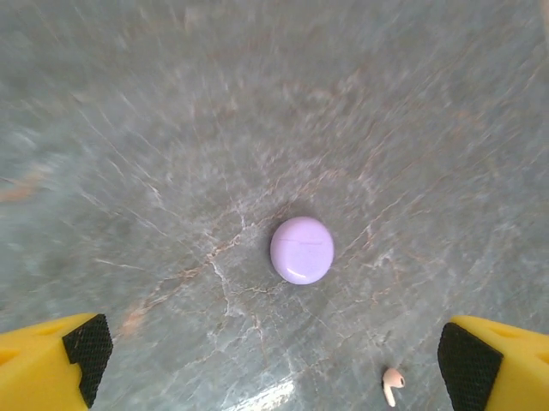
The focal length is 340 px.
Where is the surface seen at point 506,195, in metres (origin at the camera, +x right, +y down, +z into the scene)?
(0.268, -0.012, 0.379)

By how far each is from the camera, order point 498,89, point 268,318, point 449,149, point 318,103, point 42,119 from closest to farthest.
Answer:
point 42,119
point 268,318
point 318,103
point 449,149
point 498,89

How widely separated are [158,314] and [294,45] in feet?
0.742

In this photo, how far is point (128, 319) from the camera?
0.682 ft

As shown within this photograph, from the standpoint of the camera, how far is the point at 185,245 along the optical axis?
225 mm

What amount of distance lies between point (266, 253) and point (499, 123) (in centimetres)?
32.2

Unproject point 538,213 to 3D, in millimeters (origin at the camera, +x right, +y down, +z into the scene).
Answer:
(324, 9, 404)

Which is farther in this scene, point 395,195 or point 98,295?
point 395,195

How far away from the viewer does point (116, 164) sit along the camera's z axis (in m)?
0.210

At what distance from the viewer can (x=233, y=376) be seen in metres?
0.234

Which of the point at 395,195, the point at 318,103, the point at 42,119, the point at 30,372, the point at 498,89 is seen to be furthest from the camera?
the point at 498,89

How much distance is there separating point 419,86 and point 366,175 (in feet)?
0.378

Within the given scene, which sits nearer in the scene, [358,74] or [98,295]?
[98,295]

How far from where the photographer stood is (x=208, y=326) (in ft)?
0.750

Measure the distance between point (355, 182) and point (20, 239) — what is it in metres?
0.239

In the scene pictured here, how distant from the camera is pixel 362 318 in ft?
0.931

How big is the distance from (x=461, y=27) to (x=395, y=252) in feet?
0.851

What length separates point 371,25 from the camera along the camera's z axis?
0.307 m

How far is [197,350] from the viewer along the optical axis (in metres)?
0.225

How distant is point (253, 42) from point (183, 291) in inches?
7.47

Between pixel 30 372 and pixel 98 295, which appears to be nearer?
pixel 30 372

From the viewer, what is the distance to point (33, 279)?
0.189 meters

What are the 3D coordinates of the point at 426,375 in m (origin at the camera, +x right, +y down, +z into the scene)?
(0.146, 0.158, 0.311)
